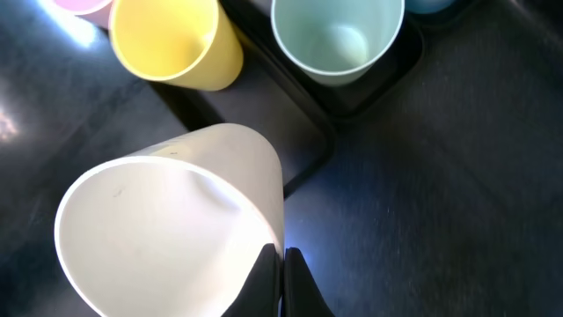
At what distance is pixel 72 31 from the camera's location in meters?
0.295

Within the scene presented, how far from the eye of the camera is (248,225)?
0.149m

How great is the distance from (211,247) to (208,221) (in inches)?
0.62

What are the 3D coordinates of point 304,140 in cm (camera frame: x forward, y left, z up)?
(25.0, -2.1, 1.8)

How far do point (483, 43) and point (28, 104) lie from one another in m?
0.435

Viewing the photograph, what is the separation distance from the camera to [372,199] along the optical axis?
0.239 metres

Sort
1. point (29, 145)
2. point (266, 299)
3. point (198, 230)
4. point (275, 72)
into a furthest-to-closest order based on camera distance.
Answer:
point (29, 145)
point (275, 72)
point (198, 230)
point (266, 299)

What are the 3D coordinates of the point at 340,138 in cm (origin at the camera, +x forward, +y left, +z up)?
(24.3, -5.1, 1.9)

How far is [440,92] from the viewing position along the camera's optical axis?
226 mm

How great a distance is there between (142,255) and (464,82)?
9.67 inches

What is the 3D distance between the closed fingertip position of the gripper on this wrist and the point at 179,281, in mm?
50

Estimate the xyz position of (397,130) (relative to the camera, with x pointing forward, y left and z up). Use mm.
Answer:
(234, -95, 25)

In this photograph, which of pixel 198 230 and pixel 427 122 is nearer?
pixel 198 230

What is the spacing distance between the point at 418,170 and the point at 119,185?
21.0 centimetres

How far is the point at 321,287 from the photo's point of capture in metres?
0.248

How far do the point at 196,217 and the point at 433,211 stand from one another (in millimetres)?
185

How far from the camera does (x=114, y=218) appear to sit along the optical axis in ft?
0.363

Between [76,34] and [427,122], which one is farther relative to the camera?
[76,34]

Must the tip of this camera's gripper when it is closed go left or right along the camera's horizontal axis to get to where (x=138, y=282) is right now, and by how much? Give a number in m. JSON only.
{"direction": "left", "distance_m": 0.055}

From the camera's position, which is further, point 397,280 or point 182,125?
point 182,125

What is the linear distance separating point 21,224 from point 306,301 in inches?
14.67

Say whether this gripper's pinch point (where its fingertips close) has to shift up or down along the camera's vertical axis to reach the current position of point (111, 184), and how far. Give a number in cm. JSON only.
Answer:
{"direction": "up", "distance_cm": 2.6}

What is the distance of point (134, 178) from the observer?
4.67 inches

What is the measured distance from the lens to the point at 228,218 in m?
0.153

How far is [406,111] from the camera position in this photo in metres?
0.232

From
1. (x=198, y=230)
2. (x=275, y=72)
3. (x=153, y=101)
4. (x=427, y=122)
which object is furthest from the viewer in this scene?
(x=153, y=101)

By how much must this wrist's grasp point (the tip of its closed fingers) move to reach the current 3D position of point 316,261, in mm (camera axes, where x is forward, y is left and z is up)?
(151, -31, -52)
